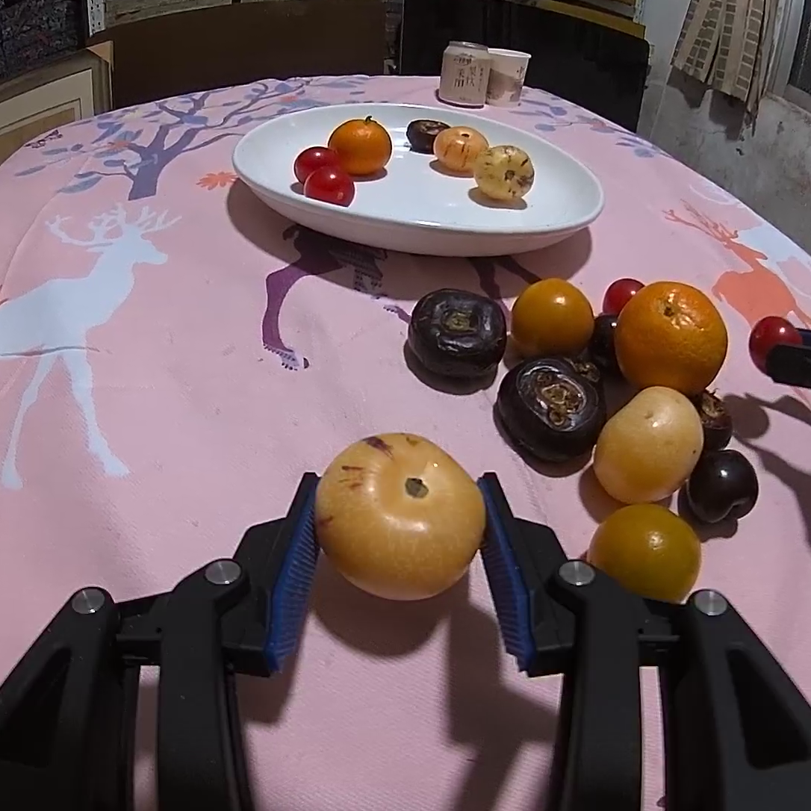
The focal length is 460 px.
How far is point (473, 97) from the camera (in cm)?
53.2
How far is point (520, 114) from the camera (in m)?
0.542
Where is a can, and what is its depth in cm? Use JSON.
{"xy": [464, 61], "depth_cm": 49.4}
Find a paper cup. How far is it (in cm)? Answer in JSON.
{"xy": [506, 78], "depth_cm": 53.5}
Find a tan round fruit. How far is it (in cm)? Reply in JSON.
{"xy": [398, 513], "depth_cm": 9.6}
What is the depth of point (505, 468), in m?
0.158
